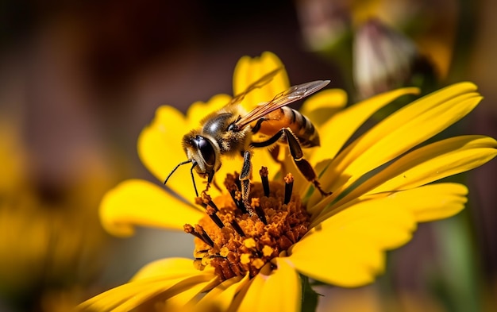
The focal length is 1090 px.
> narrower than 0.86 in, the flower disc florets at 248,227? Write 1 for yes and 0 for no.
1
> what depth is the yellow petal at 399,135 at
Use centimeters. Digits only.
10.2
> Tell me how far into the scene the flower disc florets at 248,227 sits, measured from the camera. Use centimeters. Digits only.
10.3
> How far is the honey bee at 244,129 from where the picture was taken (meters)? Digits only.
0.109
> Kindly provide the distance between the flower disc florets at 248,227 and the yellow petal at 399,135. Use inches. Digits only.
0.7
